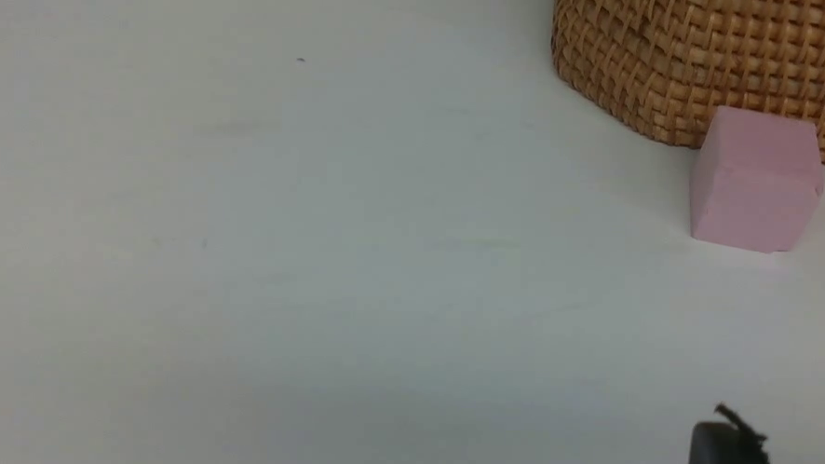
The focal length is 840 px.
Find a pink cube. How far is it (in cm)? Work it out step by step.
Position in the image: (757, 171)
Edge pixels: (744, 247), (771, 115)
Size in the image = sqrt((771 - 744)^2 + (247 - 115)^2) = 135 px
Physical size ≈ 4.8 cm
Distance = focal length * physical size / size in the image = 840 * 4.8 / 135 = 29.9 cm
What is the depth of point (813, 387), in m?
0.272
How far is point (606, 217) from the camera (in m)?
0.314
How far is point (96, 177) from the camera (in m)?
0.294
